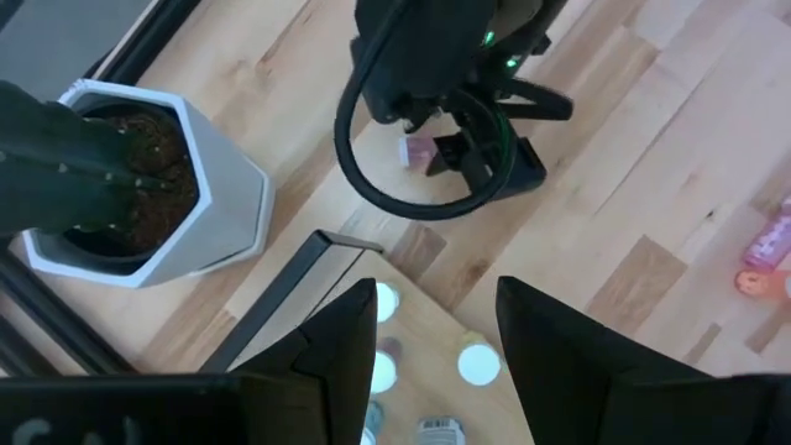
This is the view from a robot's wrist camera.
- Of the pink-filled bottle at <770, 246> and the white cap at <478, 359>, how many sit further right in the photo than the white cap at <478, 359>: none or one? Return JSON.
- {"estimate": "one"}
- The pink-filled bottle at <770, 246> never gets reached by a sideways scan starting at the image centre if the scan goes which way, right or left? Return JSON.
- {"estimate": "left"}
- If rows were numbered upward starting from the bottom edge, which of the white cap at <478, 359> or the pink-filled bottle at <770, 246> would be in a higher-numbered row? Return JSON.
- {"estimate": "the pink-filled bottle"}
